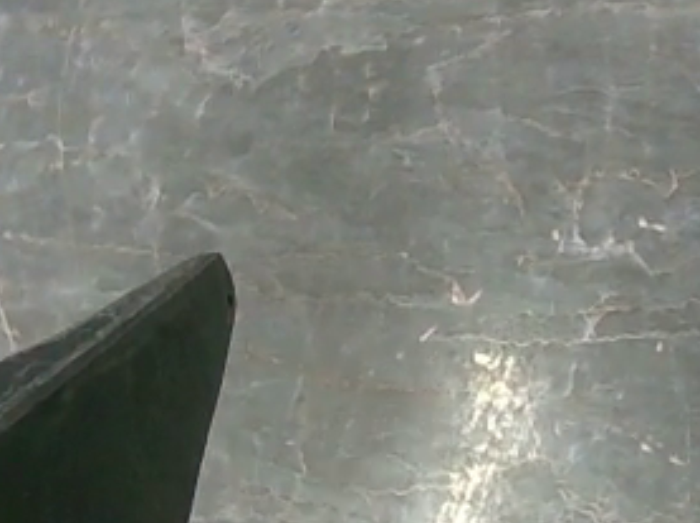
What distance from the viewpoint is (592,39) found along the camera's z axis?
0.350 m

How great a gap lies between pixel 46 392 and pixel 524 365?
0.860ft

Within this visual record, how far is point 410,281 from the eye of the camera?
372 mm

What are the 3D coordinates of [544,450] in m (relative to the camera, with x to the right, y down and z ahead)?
(0.067, 0.064, 0.340)

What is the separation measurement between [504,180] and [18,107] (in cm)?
23.8

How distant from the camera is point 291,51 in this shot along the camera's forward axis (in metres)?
0.410

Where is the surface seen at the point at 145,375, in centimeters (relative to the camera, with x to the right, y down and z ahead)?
(-2.3, 1.3, 12.3)

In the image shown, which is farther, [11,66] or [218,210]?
[11,66]

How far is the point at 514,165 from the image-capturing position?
35.8 cm

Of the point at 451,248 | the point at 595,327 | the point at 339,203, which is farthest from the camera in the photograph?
the point at 339,203

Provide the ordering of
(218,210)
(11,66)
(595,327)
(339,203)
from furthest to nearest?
1. (11,66)
2. (218,210)
3. (339,203)
4. (595,327)

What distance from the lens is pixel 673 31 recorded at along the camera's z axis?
0.336 m

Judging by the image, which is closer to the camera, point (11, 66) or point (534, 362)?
point (534, 362)

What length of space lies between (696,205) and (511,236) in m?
0.067

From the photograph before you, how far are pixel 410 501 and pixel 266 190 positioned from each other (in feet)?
0.436

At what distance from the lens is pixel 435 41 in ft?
1.246

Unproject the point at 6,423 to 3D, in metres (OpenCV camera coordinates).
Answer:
(-0.029, 0.014, 0.094)

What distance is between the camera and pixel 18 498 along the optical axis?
9.6cm

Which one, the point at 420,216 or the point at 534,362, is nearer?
the point at 534,362

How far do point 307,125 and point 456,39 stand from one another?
7.0 centimetres

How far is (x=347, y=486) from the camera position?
0.372 meters

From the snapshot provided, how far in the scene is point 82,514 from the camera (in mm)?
108

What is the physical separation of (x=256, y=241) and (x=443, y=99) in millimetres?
94
